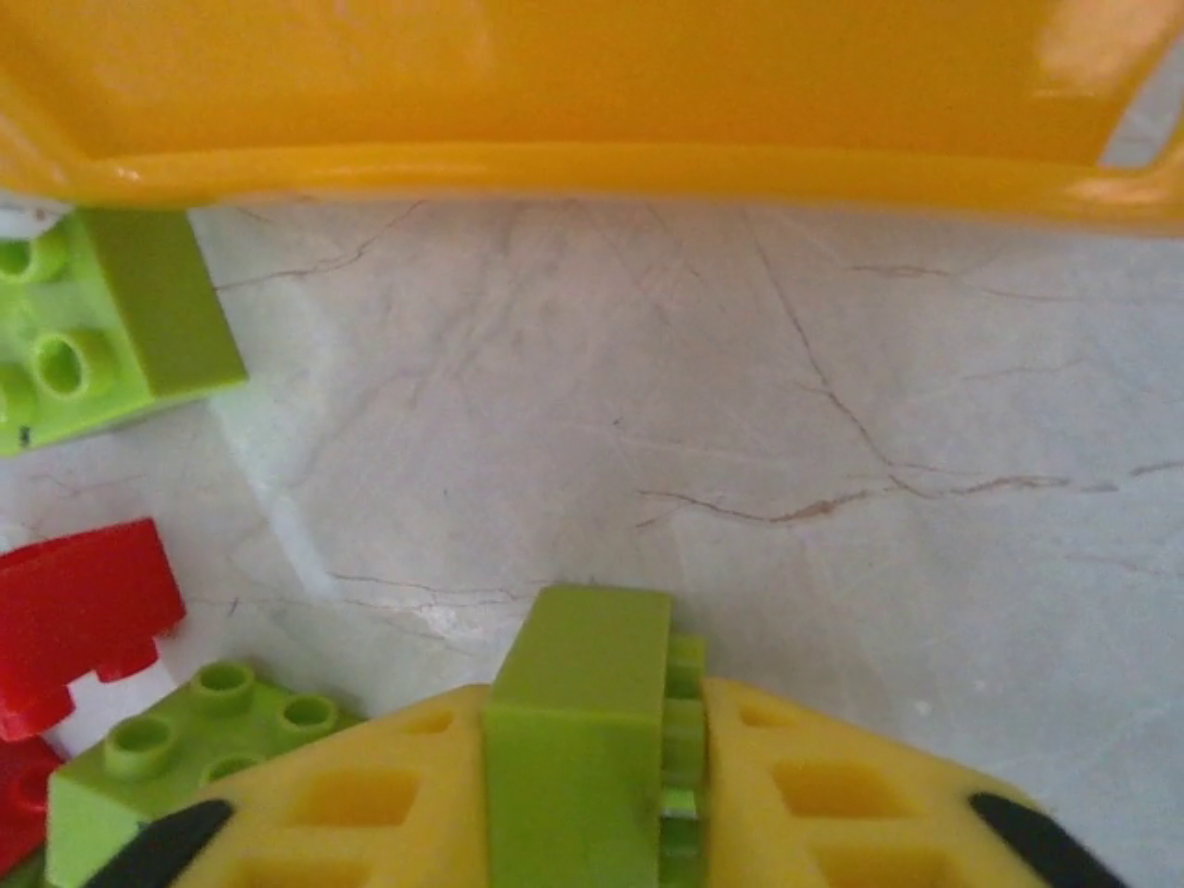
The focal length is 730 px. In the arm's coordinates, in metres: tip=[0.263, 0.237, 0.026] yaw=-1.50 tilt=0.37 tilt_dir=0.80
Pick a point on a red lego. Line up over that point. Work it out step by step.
Red lego: pixel (87, 600)
Where the gripper would land: (594, 720)
Error right in the image ≈ -0.080 m
Error up in the image ≈ 0.009 m
Image right, in the arm's axes = (cos(yaw), sin(yaw)) = (cos(-1.50), sin(-1.50)) = (0.071, -0.997)
Image up, in the arm's axes = (-sin(yaw), cos(yaw)) = (0.997, 0.071)
Move = error right × image right + error up × image up = -0.080 × (0.071, -0.997) + 0.009 × (0.997, 0.071) = (0.003, 0.080) m
New position = tip + move = (0.263, 0.237) + (0.003, 0.080) = (0.266, 0.317) m
Distance to move = √(0.003² + 0.080²) = 0.080 m
Already lined up (within 0.02 m)? 0.080 ≥ 0.02, so no
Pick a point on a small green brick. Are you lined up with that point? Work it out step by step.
Small green brick: pixel (228, 722)
Where the gripper would land: (594, 720)
Error right in the image ≈ -0.059 m
Error up in the image ≈ -0.011 m
Image right, in the arm's axes = (cos(yaw), sin(yaw)) = (cos(-1.50), sin(-1.50)) = (0.071, -0.997)
Image up, in the arm's axes = (-sin(yaw), cos(yaw)) = (0.997, 0.071)
Move = error right × image right + error up × image up = -0.059 × (0.071, -0.997) + (-0.011) × (0.997, 0.071) = (-0.015, 0.058) m
New position = tip + move = (0.263, 0.237) + (-0.015, 0.058) = (0.248, 0.295) m
Distance to move = √((-0.015)² + 0.058²) = 0.060 m
Lined up (within 0.02 m)? 0.060 ≥ 0.02, so no
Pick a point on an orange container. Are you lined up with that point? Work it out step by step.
Orange container: pixel (981, 106)
Where the gripper would land: (594, 720)
Error right in the image ≈ 0.035 m
Error up in the image ≈ 0.065 m
Image right, in the arm's axes = (cos(yaw), sin(yaw)) = (cos(-1.50), sin(-1.50)) = (0.071, -0.997)
Image up, in the arm's axes = (-sin(yaw), cos(yaw)) = (0.997, 0.071)
Move = error right × image right + error up × image up = 0.035 × (0.071, -0.997) + 0.065 × (0.997, 0.071) = (0.067, -0.030) m
New position = tip + move = (0.263, 0.237) + (0.067, -0.030) = (0.330, 0.207) m
Distance to move = √(0.067² + (-0.030)²) = 0.073 m
Lined up (within 0.02 m)? 0.073 ≥ 0.02, so no
